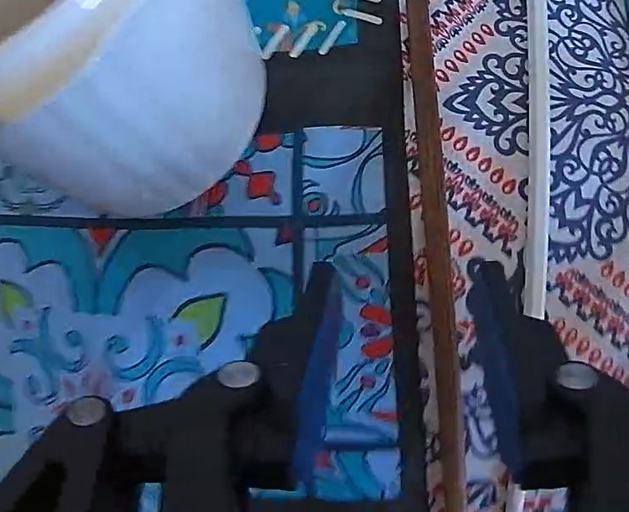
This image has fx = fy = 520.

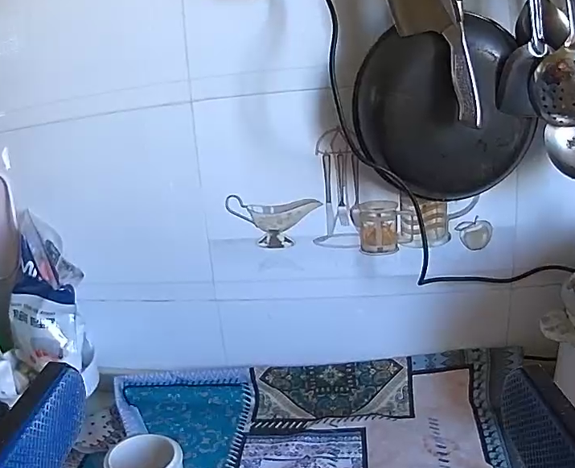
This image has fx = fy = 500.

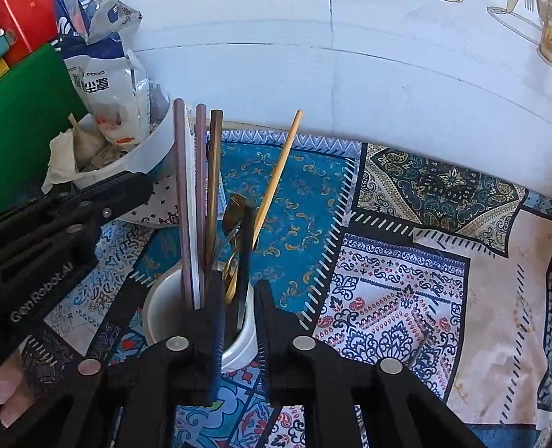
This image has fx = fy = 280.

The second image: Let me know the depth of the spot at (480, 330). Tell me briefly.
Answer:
Looks like 70.6 cm.
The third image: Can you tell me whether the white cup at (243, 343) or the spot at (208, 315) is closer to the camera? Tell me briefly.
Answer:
The spot at (208, 315) is closer.
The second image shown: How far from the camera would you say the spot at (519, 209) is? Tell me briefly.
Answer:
About 64.8 cm from the camera.
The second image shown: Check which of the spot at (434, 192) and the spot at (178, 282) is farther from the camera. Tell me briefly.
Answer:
The spot at (178, 282), it's more distant.
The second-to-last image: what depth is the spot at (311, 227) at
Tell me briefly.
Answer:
Roughly 69.4 cm.
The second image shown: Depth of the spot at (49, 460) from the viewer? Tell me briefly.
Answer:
Somewhere near 8.6 cm.
